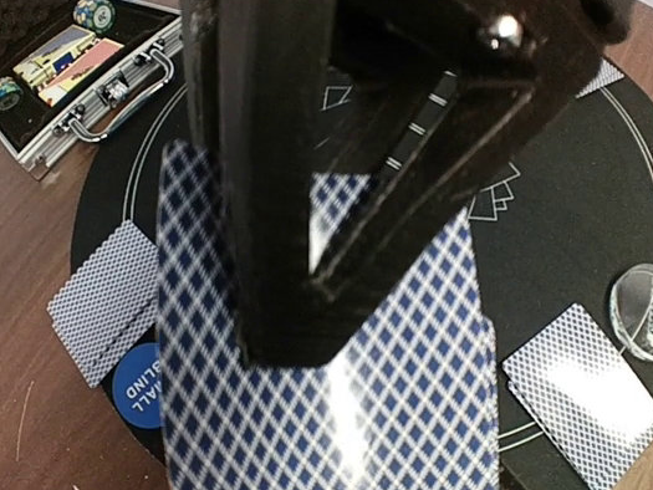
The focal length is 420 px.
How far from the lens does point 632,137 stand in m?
0.260

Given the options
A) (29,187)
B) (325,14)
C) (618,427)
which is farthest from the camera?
(29,187)

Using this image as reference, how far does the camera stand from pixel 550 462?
6.65 inches

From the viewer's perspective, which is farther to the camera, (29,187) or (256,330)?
(29,187)

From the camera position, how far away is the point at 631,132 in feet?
0.863

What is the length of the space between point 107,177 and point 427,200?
0.980 ft

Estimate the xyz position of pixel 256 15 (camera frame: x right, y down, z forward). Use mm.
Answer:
(-8, -24, 39)

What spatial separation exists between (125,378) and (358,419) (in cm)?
19.6

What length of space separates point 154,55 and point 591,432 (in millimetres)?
425

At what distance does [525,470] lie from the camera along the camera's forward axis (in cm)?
16.9

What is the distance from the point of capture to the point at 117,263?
9.92 inches

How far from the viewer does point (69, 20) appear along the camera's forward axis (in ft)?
1.297

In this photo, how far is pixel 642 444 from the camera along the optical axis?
6.37 inches

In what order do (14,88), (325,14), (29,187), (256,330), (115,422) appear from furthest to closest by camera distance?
(14,88) > (29,187) > (115,422) > (256,330) > (325,14)

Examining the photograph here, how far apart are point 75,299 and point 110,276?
30 millimetres

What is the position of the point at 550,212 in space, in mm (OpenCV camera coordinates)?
(140, -21, 236)

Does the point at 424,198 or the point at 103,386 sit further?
the point at 103,386

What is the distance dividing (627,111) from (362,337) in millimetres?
344

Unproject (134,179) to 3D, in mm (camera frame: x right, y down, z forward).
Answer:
(-142, -48, 286)

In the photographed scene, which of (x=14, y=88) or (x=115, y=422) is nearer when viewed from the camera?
(x=115, y=422)

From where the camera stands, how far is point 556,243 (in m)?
0.226

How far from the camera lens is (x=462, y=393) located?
6.7 centimetres

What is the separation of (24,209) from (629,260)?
0.456 meters
